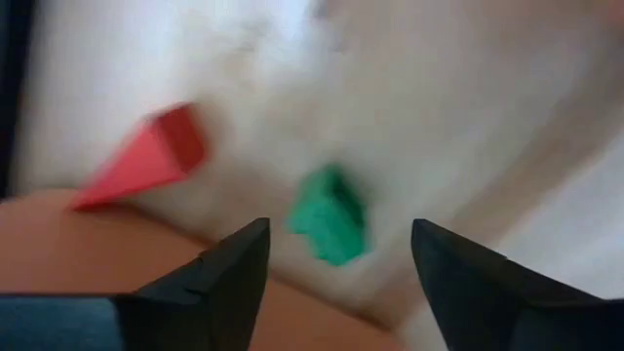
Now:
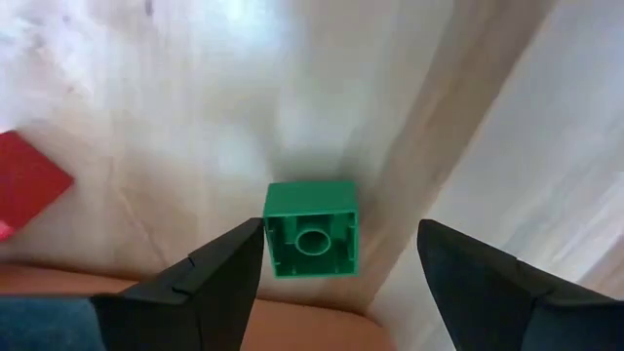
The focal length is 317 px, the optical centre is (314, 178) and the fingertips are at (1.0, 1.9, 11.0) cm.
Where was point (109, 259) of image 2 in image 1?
[200, 226]
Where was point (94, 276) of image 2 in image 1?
[180, 236]
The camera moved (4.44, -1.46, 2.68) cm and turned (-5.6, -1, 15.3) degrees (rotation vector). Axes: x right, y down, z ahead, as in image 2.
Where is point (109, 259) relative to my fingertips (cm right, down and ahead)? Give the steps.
In image 1: (200, 226)
Lens distortion: small
Without the rotation = (200, 226) rotated by (5.6, 1, -15.3) degrees = (220, 222)
Parallax in x = 220 − 109 = 111 px
Pixels from centre = 220 − 314 = -94 px
Depth = (focal length × move right − pixels from centre × move ahead) ÷ parallax = (317 × 4.44 − (-94) × 2.68) ÷ 111 = (1407.48 − (-251.92)) ÷ 111 = 1659.4 ÷ 111 = 14.9 cm
Right of the camera = (x − centre x) × depth ÷ focal length = (109 − 314) × 14.9 ÷ 317 = -9.6 cm
Down from the camera = (y − centre y) × depth ÷ focal length = (259 − 178) × 14.9 ÷ 317 = 3.8 cm
Offset = (right, down, depth) − fingertips = (-9.6, 3.8, 14.9) − (1.0, 1.9, 11.0) = (-10.6, 1.9, 3.9) cm
Between the fingers? no
